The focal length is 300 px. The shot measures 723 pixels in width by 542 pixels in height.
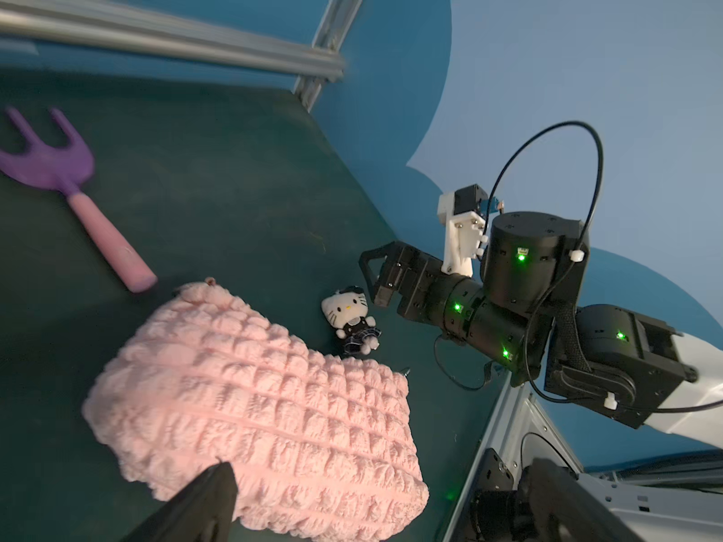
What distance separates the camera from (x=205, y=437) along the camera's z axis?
185 millimetres

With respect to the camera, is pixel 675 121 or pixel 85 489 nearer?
pixel 85 489

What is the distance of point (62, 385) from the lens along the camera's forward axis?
10.19 inches

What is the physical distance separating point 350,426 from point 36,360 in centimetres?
25.8

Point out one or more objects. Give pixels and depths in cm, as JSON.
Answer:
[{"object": "fork", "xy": [48, 164], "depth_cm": 31.6}, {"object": "bag", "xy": [260, 403], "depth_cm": 20.9}]

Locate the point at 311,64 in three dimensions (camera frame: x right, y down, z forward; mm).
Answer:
(-87, -344, 574)

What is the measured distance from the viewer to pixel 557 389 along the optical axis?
22.7 centimetres

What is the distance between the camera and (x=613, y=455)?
55.5cm

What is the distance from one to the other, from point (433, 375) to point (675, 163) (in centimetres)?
44.0

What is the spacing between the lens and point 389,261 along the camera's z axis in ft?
1.018

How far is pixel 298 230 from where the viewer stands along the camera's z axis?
47.5 cm

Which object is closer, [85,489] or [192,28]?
[85,489]

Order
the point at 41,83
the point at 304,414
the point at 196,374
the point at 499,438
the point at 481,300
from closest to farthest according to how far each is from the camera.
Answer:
the point at 196,374 < the point at 304,414 < the point at 481,300 < the point at 41,83 < the point at 499,438

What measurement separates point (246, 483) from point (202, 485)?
0.141m

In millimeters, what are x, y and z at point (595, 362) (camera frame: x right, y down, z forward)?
(179, 66, 214)

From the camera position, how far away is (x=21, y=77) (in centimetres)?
36.0

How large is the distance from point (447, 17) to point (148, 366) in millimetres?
589

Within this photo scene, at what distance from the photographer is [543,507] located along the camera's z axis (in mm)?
78
